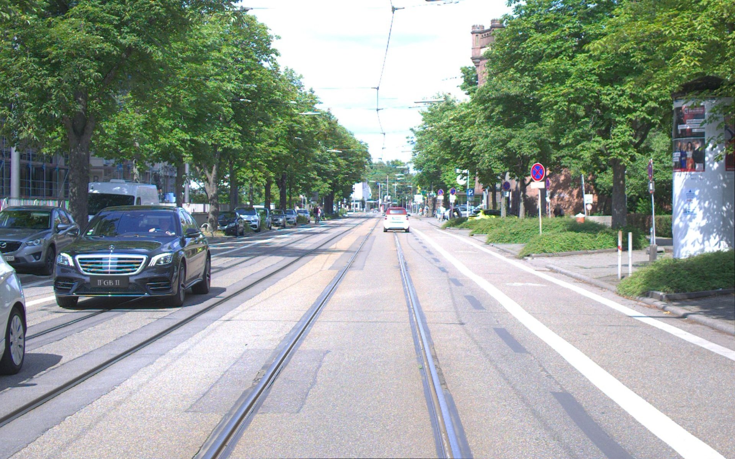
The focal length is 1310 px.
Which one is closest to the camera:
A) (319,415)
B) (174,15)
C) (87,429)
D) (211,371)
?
(87,429)

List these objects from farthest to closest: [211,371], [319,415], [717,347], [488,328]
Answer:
[488,328] → [717,347] → [211,371] → [319,415]

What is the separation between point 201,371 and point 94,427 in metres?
3.10

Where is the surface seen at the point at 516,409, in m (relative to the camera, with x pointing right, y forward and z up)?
(1.15, 9.96, -1.40)

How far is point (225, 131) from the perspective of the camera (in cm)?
6472

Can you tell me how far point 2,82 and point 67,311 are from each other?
15.6 meters

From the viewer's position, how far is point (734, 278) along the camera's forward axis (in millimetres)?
23903

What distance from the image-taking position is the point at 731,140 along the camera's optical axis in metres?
26.9

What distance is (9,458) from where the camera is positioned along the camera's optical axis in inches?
311

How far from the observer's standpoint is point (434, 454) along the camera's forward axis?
26.5 ft

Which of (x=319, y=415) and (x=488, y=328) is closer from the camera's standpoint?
(x=319, y=415)

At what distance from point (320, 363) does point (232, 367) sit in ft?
2.96

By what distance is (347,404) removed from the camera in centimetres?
1007

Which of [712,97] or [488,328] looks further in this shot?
[712,97]

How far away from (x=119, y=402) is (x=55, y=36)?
82.1ft

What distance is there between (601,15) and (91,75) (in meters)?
18.7

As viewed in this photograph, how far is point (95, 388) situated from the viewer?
35.3 ft

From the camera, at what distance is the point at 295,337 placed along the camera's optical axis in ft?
50.1

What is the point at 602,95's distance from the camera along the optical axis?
41.6 m

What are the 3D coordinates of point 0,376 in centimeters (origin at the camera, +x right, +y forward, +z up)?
(-321, 1158, -133)

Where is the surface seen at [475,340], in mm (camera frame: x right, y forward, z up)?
(1276, 15139, -1331)

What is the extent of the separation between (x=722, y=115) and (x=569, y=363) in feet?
56.4

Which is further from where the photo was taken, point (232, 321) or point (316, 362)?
point (232, 321)
